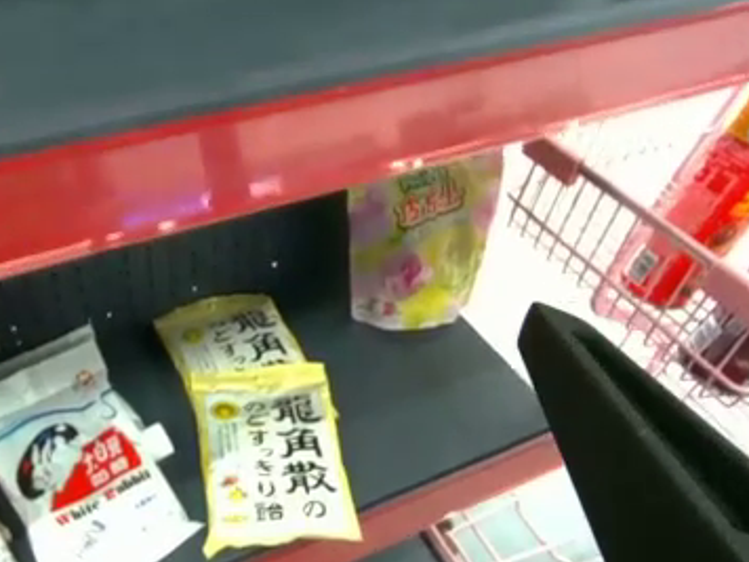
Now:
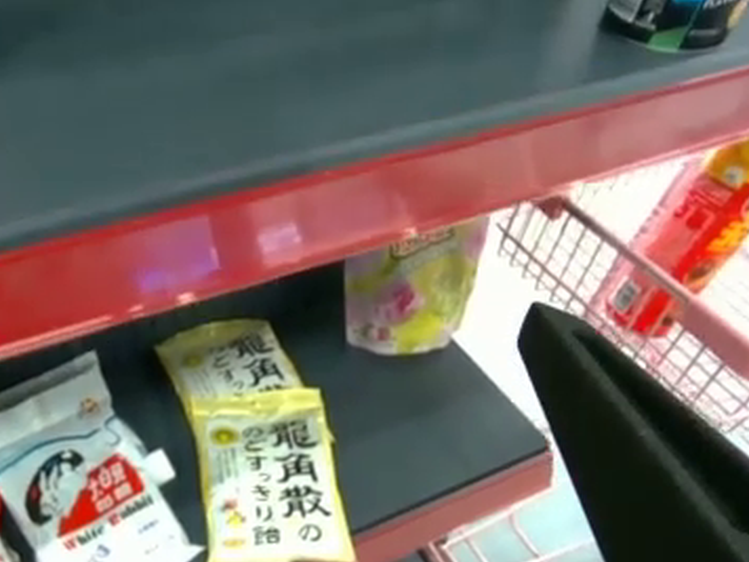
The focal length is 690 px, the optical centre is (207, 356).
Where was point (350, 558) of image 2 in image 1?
[356, 536]
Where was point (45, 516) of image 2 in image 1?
[37, 490]
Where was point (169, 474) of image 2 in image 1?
[167, 449]
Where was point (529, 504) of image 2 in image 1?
[536, 486]
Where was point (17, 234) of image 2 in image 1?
[0, 144]
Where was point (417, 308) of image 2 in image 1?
[425, 281]
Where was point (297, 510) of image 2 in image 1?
[301, 486]
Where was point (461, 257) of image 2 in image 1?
[470, 228]
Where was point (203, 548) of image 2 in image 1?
[202, 524]
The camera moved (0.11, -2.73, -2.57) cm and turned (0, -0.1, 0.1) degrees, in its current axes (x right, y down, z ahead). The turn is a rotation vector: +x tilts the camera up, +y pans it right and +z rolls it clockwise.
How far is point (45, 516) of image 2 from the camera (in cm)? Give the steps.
Match in image 1: (37, 490)
Lens distortion: small
With the camera's turn undone = (37, 490) rotated by (0, 0.1, -0.1) degrees = (39, 490)
Shift in y = 490 - 516 = -26 px
Pixels from centre = 490 - 356 = 134 px
Depth = (focal length * move down - pixels from centre * move ahead) / shift = (690 * (-2.73) - 134 * (-2.57)) / (-26) = (-1883.7 - (-344.38)) / (-26) = -1539.32 / (-26) = 59.2 cm
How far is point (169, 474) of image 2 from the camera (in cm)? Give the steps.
Match in image 1: (167, 449)
Lens distortion: small
With the camera's turn undone = (167, 449) rotated by (0, 0.1, -0.1) degrees = (168, 449)
Shift in y = 449 - 474 = -25 px
Pixels from centre = 449 - 356 = 93 px
Depth = (focal length * move down - pixels from centre * move ahead) / shift = (690 * (-2.73) - 93 * (-2.57)) / (-25) = (-1883.7 - (-239.01)) / (-25) = -1644.69 / (-25) = 65.8 cm
